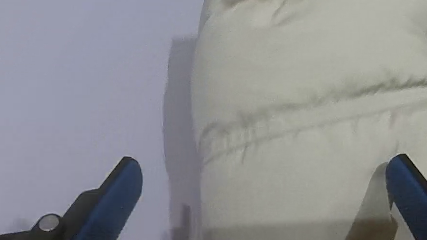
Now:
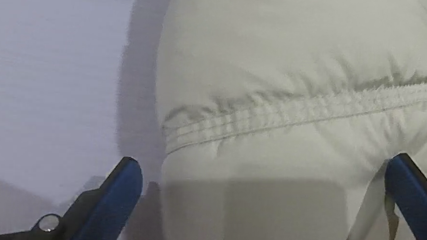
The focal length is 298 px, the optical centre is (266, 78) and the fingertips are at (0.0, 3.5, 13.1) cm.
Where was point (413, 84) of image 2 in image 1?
[410, 88]
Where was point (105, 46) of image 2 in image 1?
[149, 86]
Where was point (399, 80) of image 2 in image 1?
[396, 84]
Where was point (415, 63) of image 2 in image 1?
[410, 70]
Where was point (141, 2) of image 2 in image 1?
[177, 46]
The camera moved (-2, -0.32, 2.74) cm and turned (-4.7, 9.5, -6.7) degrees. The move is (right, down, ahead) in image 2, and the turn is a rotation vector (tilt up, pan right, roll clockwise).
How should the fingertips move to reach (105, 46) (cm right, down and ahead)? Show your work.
Match in image 1: (149, 86)
Lens distortion: too large to triangulate
Depth ≈ 14.0 cm
Right of the camera ≈ -8.5 cm
Down from the camera ≈ -1.7 cm
Offset = (right, down, depth) - fingertips = (-8.5, -1.7, 14.0) - (0.0, 3.5, 13.1) = (-8.5, -5.2, 0.9) cm
If I closed now, would that point be between the fingertips? no
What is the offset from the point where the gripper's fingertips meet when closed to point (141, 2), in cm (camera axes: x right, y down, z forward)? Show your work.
Match in image 1: (177, 46)
Lens distortion: too large to triangulate
Depth ≈ 16.5 cm
Right of the camera ≈ -7.6 cm
Down from the camera ≈ -4.6 cm
Offset = (right, down, depth) - fingertips = (-7.6, -4.6, 16.5) - (0.0, 3.5, 13.1) = (-7.6, -8.1, 3.4) cm
If I closed now, would that point be between the fingertips? no
